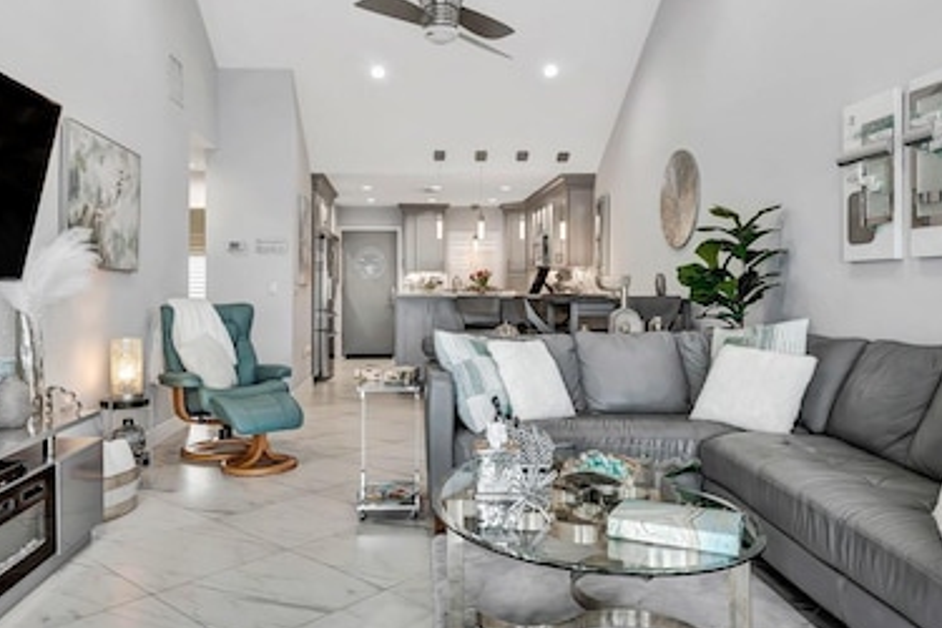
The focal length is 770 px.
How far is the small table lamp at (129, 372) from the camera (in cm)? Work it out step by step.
Edge pixels: (126, 336), (126, 401)
Physical size ≈ 37.8 cm
Apparent size = 401 - 336 = 65 px
Depth = focal length × physical size / apparent size = 770 × 37.8 / 65 = 447.8 cm
